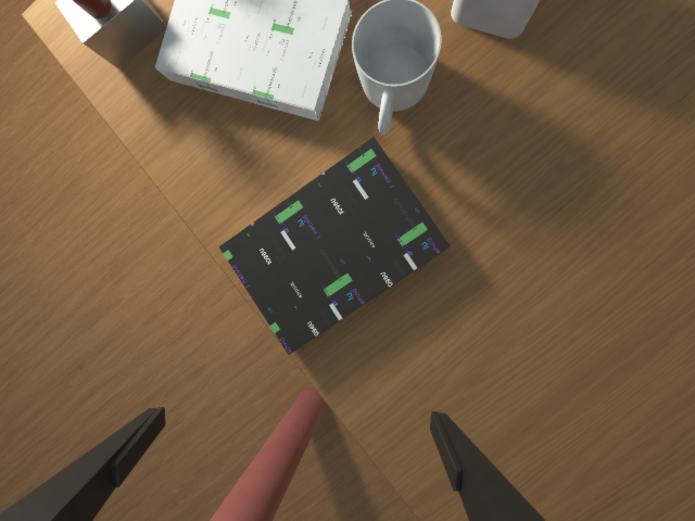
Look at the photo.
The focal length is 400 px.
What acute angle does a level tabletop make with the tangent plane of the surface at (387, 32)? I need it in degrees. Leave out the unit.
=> 86
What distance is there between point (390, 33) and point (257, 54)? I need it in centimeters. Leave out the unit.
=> 14.9
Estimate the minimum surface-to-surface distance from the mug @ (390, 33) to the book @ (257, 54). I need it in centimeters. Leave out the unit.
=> 3.0
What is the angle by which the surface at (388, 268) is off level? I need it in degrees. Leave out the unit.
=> 0
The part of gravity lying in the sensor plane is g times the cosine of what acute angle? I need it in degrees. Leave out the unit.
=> 84
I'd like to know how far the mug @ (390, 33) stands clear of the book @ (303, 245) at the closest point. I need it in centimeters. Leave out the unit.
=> 0.9
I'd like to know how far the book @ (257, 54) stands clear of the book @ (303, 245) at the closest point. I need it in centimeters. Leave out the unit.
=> 6.0
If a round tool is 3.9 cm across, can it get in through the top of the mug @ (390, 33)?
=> yes
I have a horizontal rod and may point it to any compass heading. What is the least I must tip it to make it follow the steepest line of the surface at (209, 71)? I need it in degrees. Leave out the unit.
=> 0
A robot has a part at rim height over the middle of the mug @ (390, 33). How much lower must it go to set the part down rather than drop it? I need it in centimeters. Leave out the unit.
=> 7.2
